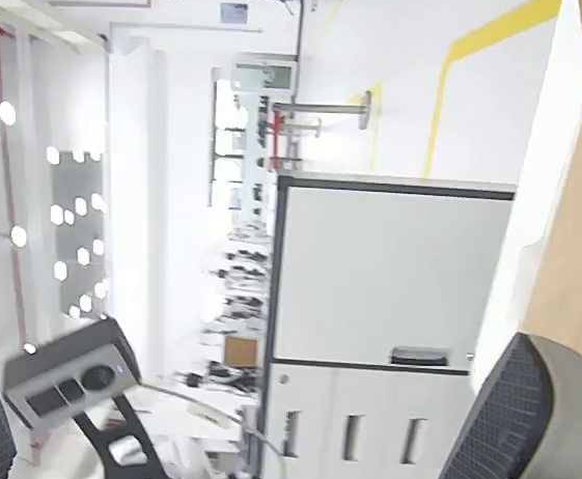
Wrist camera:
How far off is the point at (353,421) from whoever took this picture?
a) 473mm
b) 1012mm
b
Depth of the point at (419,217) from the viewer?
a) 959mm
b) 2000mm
a
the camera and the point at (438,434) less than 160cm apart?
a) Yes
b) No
a
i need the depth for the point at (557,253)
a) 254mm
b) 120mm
a
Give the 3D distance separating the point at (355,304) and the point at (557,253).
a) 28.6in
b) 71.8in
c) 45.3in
a
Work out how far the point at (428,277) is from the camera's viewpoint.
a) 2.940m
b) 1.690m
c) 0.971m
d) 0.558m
c
